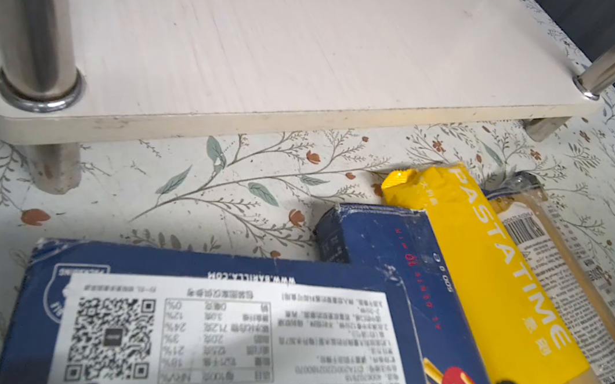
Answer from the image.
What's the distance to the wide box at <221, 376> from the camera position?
11.9 centimeters
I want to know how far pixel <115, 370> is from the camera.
10.9 centimeters
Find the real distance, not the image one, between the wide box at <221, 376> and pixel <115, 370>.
3.0 centimeters
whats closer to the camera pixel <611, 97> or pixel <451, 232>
pixel <451, 232>
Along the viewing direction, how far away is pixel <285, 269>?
14.7 centimeters
